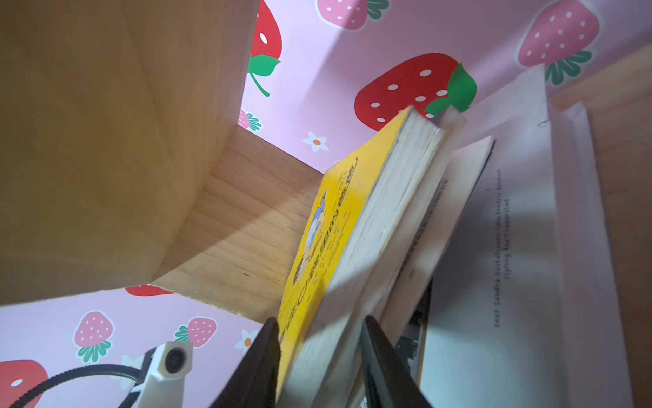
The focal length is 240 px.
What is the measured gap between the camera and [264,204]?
0.273m

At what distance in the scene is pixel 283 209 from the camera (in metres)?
0.279

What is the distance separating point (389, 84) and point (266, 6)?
0.210 meters

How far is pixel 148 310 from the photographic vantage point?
22.39 inches

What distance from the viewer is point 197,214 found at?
0.788ft

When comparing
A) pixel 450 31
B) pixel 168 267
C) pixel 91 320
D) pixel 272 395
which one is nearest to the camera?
pixel 272 395

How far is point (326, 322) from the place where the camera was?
0.092m

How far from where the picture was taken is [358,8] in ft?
0.973

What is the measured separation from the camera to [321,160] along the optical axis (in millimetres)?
598

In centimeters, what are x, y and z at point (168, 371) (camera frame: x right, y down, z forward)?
(-16.0, 15.8, 24.0)

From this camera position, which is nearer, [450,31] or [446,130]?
[446,130]

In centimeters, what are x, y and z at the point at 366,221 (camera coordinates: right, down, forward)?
(1.5, 0.6, 9.0)

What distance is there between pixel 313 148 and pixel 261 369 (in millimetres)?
527

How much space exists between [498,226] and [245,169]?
24.4 centimetres

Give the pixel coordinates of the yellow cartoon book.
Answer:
[326, 239]

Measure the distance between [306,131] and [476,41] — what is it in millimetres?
331

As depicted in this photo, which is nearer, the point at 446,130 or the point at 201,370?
the point at 446,130

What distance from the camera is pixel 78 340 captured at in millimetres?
506
